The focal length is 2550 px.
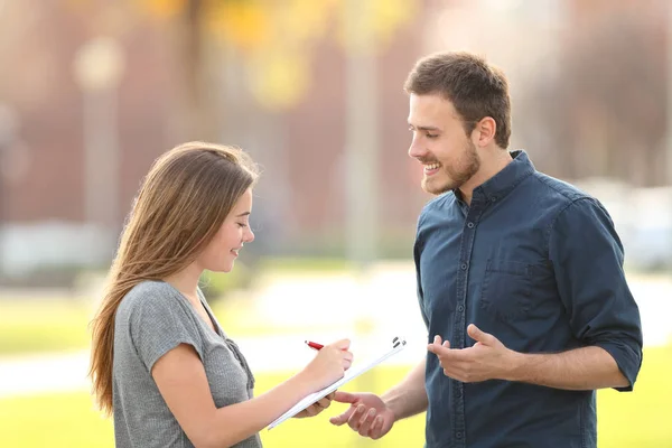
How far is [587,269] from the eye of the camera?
291 inches

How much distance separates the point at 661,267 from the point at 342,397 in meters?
54.1

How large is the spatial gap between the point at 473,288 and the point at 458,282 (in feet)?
0.29

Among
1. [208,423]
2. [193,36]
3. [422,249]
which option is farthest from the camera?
[193,36]

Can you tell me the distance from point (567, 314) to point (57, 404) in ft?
57.9

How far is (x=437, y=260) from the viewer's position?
26.7ft

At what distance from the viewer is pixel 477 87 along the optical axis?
7.94 m

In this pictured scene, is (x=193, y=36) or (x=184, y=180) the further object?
(x=193, y=36)

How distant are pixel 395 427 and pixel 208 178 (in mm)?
14065

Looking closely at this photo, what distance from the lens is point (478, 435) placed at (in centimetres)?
773

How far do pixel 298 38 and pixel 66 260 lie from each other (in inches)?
485

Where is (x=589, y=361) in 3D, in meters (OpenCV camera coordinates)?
(0.72, 0.39, 7.27)

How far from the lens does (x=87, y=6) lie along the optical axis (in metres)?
49.3

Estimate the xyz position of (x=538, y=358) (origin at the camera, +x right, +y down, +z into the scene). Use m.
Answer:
(0.58, 0.38, 7.27)

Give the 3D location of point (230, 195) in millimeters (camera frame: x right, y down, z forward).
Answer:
(-301, -81, 7254)

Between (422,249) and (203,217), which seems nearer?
(203,217)

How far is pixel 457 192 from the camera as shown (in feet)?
26.8

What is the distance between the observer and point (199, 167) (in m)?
7.25

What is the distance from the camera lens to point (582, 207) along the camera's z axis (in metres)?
7.52

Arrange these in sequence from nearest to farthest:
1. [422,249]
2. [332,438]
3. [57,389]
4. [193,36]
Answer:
[422,249], [332,438], [57,389], [193,36]

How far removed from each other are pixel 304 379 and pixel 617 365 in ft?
3.00

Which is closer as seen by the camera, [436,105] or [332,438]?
[436,105]

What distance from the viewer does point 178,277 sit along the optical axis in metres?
7.27
